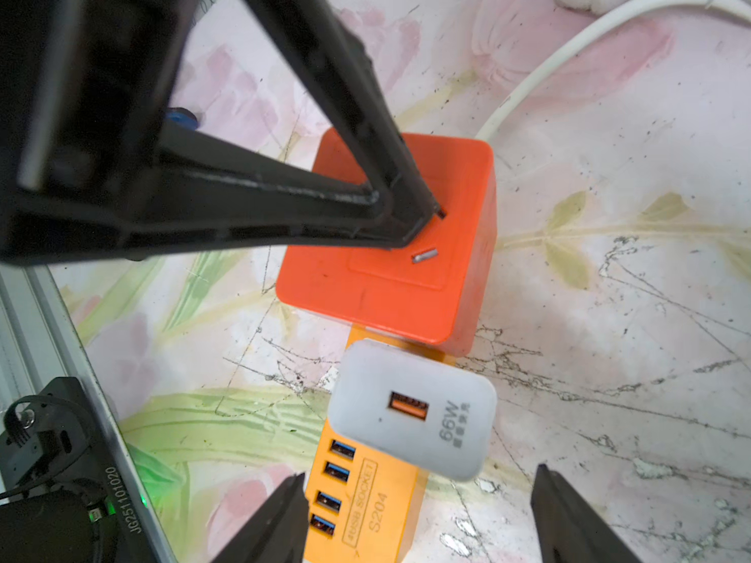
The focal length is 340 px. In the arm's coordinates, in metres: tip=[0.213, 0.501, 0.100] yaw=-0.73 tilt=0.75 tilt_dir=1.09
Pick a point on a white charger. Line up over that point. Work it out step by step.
White charger: pixel (410, 405)
Spot straight below the gripper: (432, 479)
Gap right in the picture ~ -0.007 m
Gap up in the picture ~ 0.022 m
Picture right, in the arm's axes = (cos(yaw), sin(yaw)) = (cos(-0.73), sin(-0.73)) = (0.745, -0.667)
Picture up, in the arm's axes = (-sin(yaw), cos(yaw)) = (0.667, 0.745)
Move = gap right * picture right + gap up * picture up = -0.007 * (0.745, -0.667) + 0.022 * (0.667, 0.745) = (0.009, 0.021) m
New position = tip + move = (0.213, 0.501) + (0.009, 0.021) = (0.222, 0.522) m
Distance to move = sqrt(0.009**2 + 0.021**2) = 0.023 m
Already lined up (within 0.02 m)? 0.023 >= 0.02, so no
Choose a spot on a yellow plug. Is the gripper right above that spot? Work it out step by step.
Yellow plug: pixel (366, 490)
Spot straight below the gripper: (432, 479)
Gap right in the picture ~ -0.036 m
Gap up in the picture ~ -0.014 m
Picture right, in the arm's axes = (cos(yaw), sin(yaw)) = (cos(-0.73), sin(-0.73)) = (0.745, -0.667)
Picture up, in the arm's axes = (-sin(yaw), cos(yaw)) = (0.667, 0.745)
Move = gap right * picture right + gap up * picture up = -0.036 * (0.745, -0.667) + (-0.014) * (0.667, 0.745) = (-0.036, 0.014) m
New position = tip + move = (0.213, 0.501) + (-0.036, 0.014) = (0.177, 0.515) m
Distance to move = sqrt((-0.036)**2 + 0.014**2) = 0.039 m
Lined up (within 0.02 m)? 0.039 >= 0.02, so no
